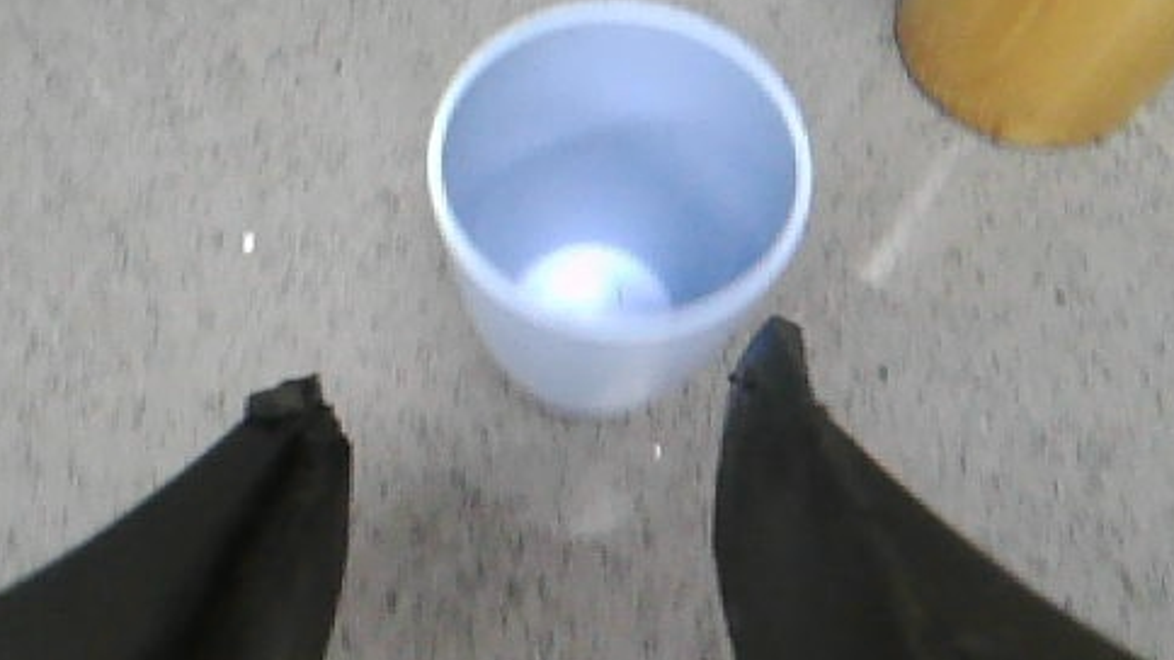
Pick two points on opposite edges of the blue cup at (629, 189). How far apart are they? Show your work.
Real size ~ 7.8 cm
Opposite edges: (457, 271), (800, 109)
Size in the image = sqrt((800 - 457)**2 + (271 - 109)**2) = 379 px
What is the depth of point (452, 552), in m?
0.31
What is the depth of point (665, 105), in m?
0.28
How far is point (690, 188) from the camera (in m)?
0.30
